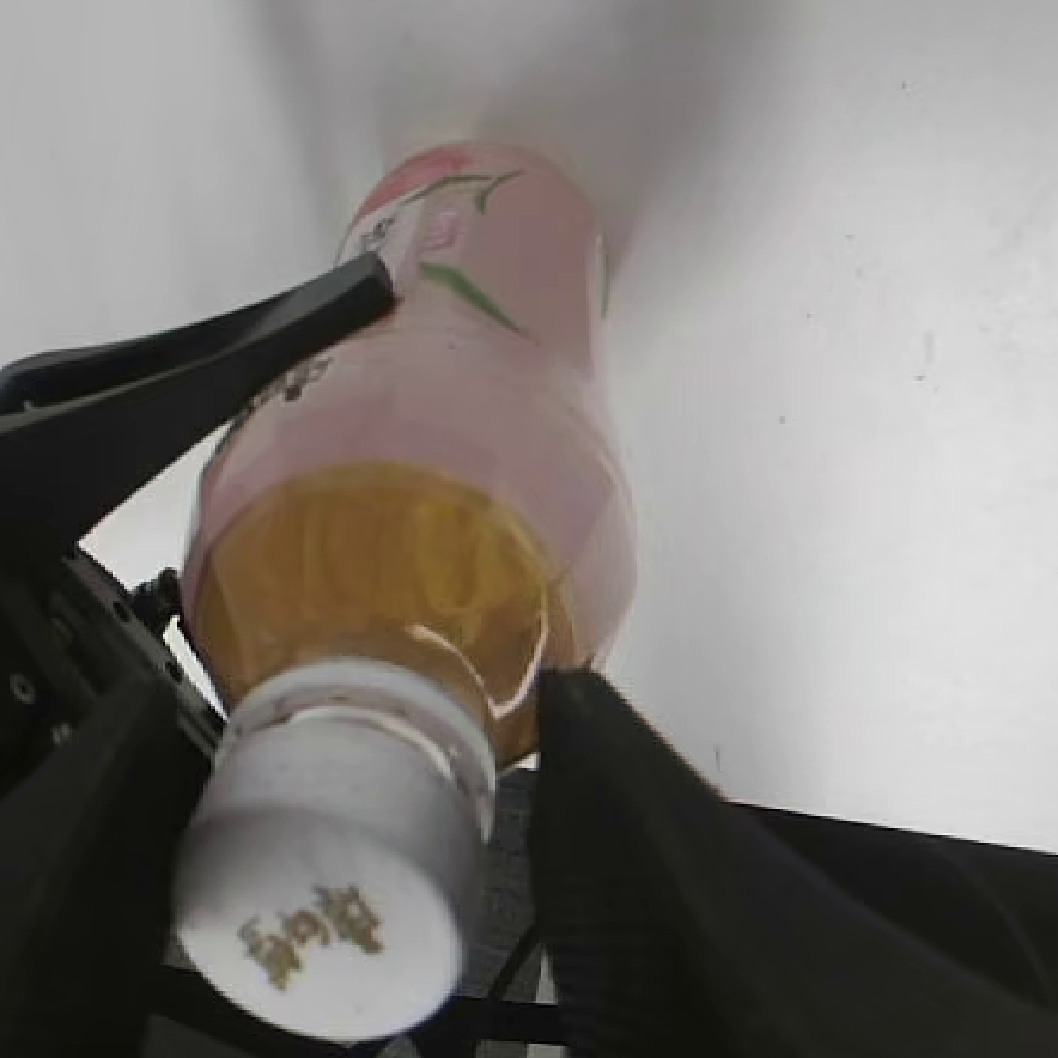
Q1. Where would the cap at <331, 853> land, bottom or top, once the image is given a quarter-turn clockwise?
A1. top

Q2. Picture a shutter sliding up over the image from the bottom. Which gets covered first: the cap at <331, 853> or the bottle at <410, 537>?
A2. the cap

